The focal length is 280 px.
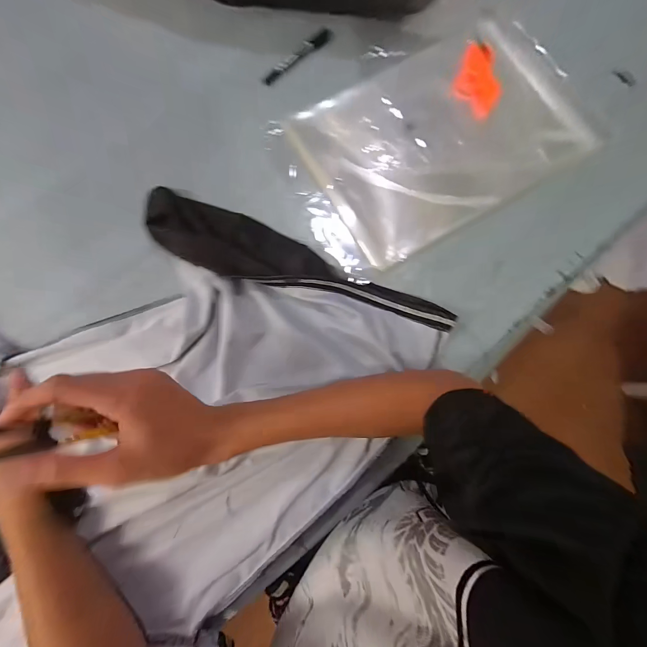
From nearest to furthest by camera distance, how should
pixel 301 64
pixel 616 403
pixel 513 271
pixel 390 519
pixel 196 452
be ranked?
pixel 196 452 < pixel 390 519 < pixel 513 271 < pixel 301 64 < pixel 616 403

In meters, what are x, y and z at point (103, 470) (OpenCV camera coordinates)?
(-0.146, 0.097, 0.185)

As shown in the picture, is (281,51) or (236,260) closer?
(236,260)

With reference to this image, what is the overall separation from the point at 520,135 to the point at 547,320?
1.130 meters

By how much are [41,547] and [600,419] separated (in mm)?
1544

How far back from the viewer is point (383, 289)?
364 mm

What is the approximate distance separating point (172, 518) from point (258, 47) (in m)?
0.694

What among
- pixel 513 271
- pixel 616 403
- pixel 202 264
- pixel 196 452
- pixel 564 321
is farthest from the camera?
pixel 564 321

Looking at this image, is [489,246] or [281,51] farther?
[281,51]

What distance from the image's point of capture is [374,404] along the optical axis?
0.273m

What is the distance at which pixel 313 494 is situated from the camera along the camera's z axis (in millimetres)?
329

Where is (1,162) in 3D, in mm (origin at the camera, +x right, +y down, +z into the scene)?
(-593, -295, 516)

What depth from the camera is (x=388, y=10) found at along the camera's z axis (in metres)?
0.448

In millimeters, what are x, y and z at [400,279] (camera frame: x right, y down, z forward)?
(102, -58, 378)

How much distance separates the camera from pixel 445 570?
0.602ft

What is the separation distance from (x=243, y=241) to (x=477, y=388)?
319mm

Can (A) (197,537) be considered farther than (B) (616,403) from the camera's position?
No

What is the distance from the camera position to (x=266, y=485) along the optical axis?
32.5cm

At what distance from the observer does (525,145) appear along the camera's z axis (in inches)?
16.66

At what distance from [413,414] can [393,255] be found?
208 mm

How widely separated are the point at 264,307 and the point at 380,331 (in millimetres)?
146

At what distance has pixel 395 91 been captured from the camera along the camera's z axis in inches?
16.77

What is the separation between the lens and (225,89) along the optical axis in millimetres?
464
